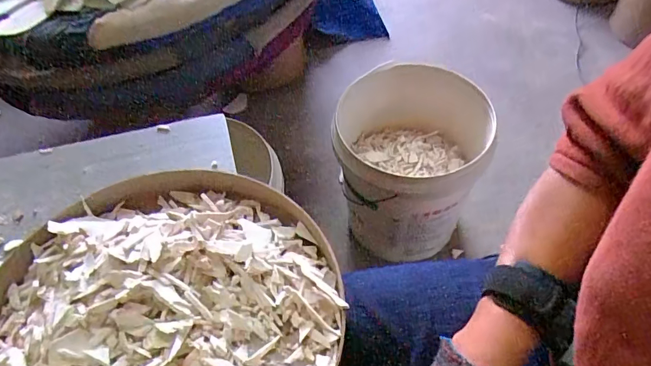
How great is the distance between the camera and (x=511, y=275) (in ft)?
0.974

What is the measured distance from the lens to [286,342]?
0.369m

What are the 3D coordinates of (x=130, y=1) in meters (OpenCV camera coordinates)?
(-0.340, -0.316, 0.757)

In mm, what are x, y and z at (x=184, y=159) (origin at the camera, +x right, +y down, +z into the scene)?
(-173, -29, 533)

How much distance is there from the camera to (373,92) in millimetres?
850

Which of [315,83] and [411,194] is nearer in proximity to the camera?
[411,194]

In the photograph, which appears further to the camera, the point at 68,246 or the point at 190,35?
the point at 190,35

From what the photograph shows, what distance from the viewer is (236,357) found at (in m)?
0.357

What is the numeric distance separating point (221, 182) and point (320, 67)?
2.691ft

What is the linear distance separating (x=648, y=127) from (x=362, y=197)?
56.0cm

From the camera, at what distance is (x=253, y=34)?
90.1 cm

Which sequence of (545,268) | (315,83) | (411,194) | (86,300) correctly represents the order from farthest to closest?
(315,83)
(411,194)
(86,300)
(545,268)

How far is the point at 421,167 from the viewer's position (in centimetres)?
84.0

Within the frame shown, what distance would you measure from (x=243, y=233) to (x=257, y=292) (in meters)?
0.063

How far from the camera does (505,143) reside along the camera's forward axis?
3.862 ft

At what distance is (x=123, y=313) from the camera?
1.170 ft

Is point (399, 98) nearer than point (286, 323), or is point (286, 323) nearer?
point (286, 323)

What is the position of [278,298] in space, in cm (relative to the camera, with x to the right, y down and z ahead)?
(-4.2, 10.1, 38.0)

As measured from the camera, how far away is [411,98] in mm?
873

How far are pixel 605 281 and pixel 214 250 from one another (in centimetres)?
29.7

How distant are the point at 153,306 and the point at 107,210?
0.134 metres

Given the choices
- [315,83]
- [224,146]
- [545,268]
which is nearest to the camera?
[545,268]

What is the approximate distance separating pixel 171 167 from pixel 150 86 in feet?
1.409
